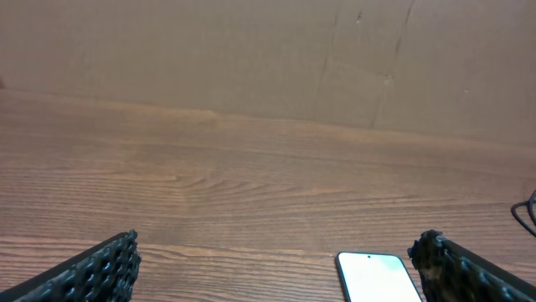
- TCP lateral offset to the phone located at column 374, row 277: Right 0.111 m.
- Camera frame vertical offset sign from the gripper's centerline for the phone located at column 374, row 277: Down.
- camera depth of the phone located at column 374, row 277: 0.282 m.
